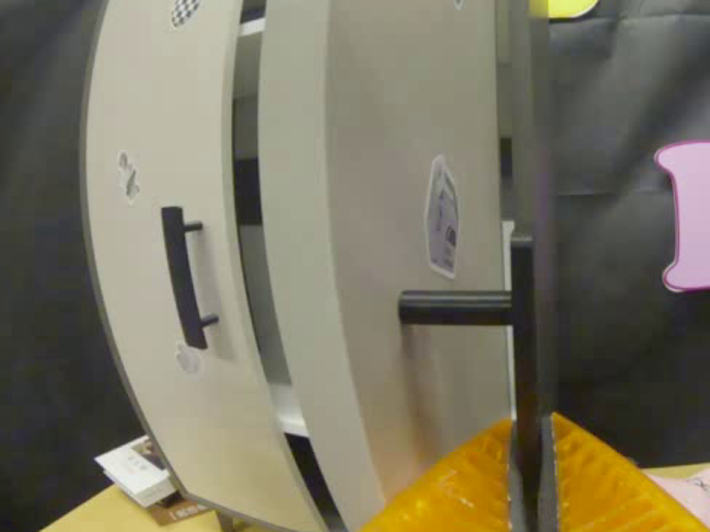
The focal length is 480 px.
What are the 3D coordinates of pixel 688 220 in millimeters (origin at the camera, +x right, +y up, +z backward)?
(603, 94, -688)

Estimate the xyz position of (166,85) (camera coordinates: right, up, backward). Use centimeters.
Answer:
(-22.3, 20.7, -44.5)

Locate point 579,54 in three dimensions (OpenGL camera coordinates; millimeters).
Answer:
(400, 469, -731)

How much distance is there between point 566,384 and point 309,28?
0.963 m

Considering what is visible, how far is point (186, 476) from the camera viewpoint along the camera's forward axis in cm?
62.6

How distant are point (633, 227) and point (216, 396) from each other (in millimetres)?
768

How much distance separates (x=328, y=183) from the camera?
92 millimetres

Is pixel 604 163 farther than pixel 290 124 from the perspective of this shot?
Yes

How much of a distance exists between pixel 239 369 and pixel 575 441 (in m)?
0.419

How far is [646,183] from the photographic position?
724mm

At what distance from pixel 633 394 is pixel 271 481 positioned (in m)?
0.754

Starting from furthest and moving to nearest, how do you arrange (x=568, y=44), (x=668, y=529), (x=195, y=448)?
(x=568, y=44)
(x=195, y=448)
(x=668, y=529)

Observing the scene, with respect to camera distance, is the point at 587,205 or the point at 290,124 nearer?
the point at 290,124

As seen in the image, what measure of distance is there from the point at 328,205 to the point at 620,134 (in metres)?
0.843

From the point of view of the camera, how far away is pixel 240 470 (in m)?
0.548

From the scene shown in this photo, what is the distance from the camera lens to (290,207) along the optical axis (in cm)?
9.5

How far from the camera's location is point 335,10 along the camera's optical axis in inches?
3.38

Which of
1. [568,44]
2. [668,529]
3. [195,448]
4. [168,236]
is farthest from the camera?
[568,44]

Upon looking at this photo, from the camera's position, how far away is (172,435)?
594mm

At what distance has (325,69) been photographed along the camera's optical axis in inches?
3.40

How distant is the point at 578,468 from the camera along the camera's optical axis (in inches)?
3.98

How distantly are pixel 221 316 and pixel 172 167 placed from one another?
176 millimetres

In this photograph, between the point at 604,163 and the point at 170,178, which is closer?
the point at 170,178
